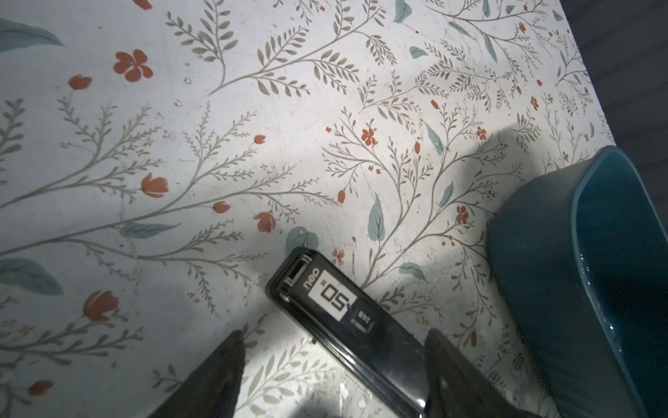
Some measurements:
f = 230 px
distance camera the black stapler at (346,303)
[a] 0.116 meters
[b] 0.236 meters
[a]
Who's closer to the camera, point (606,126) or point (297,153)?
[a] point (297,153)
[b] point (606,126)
[a]
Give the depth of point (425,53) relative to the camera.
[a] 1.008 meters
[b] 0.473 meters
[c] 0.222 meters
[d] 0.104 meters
[c]
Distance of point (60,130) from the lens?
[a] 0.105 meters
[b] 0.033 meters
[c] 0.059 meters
[a]
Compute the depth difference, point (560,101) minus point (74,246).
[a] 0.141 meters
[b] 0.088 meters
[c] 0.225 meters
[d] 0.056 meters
[c]
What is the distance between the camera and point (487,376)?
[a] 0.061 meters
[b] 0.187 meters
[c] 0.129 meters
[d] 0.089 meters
[b]
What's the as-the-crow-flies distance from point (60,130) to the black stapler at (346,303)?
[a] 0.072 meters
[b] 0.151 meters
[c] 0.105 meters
[b]
